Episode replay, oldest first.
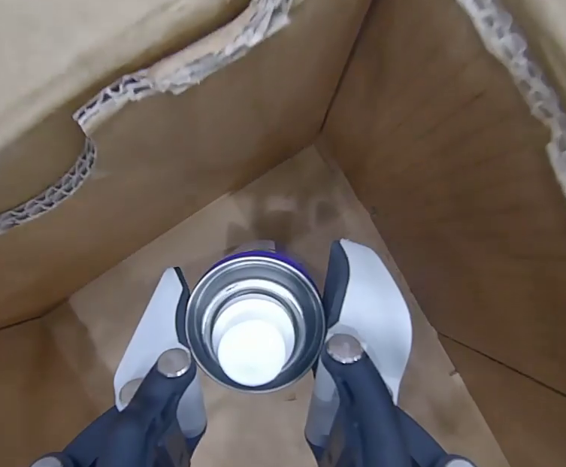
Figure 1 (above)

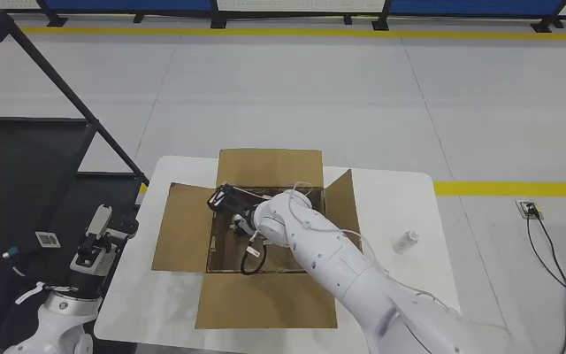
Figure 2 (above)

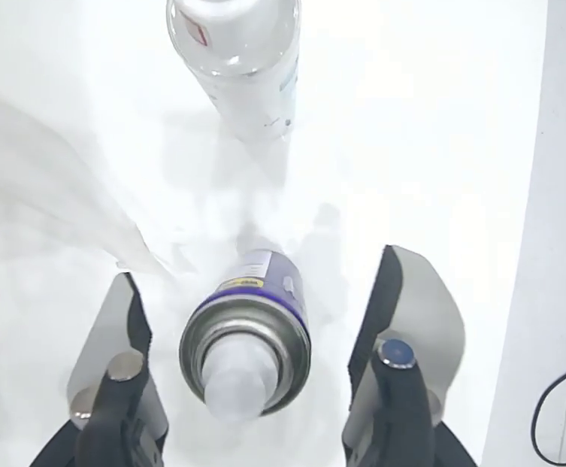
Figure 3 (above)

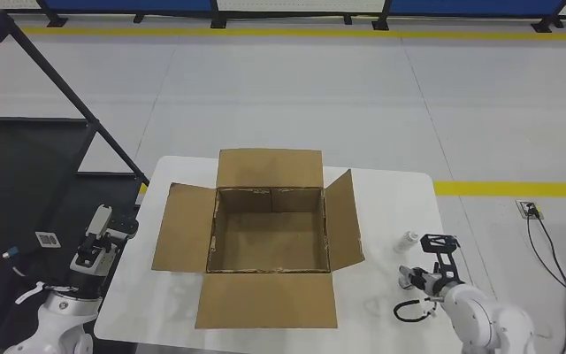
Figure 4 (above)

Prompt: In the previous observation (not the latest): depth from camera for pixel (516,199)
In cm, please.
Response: 19.9 cm

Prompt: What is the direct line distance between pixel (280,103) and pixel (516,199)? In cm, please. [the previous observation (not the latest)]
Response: 14.4 cm

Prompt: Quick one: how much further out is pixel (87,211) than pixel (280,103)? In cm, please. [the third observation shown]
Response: 7.1 cm

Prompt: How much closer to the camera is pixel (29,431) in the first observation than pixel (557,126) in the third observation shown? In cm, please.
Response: 58.6 cm

